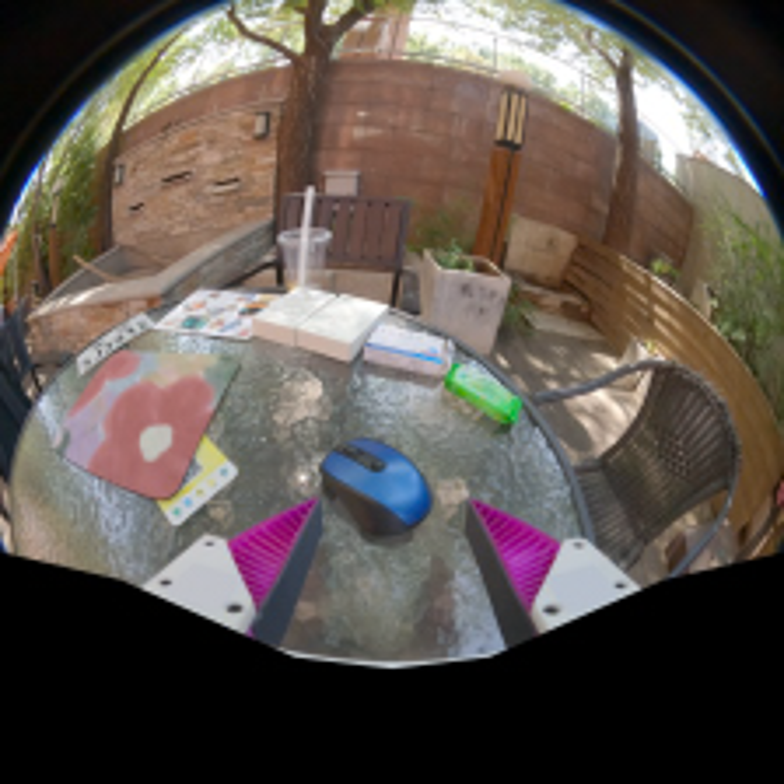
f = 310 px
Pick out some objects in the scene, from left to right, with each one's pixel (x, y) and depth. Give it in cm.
1. sticker sheet: [211, 313]; 42.9 cm
2. sticker sheet: [211, 470]; 22.7 cm
3. white box: [281, 316]; 37.8 cm
4. clear plastic cup: [288, 243]; 41.4 cm
5. white box: [337, 183]; 241.3 cm
6. white box: [341, 327]; 37.6 cm
7. blue computer mouse: [369, 481]; 21.1 cm
8. brown wooden bench: [369, 236]; 100.5 cm
9. white box: [390, 344]; 36.7 cm
10. white planter: [467, 306]; 158.3 cm
11. green plastic bottle: [474, 386]; 33.1 cm
12. wooden lamp post: [505, 162]; 147.2 cm

